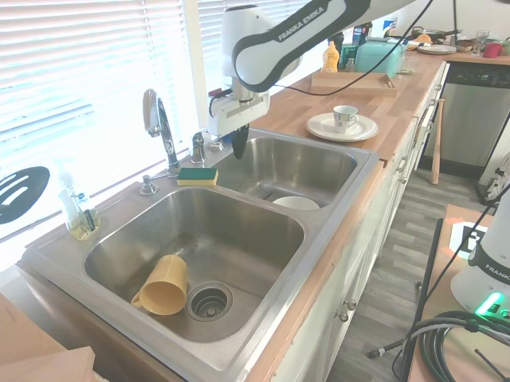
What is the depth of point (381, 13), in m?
0.503
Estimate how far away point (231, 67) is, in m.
0.672
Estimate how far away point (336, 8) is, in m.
0.479
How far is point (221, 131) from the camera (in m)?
0.713
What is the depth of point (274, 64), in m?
0.545
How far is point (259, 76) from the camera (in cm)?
56.0
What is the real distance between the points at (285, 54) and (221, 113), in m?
0.208
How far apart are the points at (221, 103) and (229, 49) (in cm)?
10.8
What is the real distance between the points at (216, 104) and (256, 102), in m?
0.136
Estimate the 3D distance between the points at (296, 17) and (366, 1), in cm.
10.7
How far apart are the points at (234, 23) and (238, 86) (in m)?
0.122
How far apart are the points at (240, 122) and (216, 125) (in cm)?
8.0
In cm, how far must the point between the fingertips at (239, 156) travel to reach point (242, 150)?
2.7
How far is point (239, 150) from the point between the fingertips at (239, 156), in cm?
3.2
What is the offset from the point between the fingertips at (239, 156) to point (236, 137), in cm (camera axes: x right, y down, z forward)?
-0.5, -4.2, -5.3
